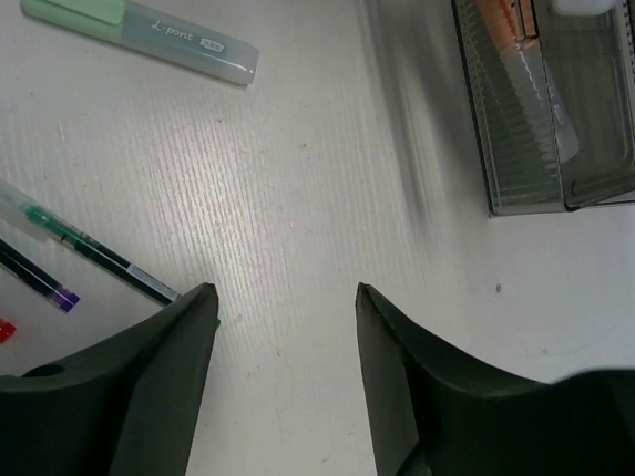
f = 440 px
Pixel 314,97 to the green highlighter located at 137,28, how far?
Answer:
They're about 107 millimeters apart.
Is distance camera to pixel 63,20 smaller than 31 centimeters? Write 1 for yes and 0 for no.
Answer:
1
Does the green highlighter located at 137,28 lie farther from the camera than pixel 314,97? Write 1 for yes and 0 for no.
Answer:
0
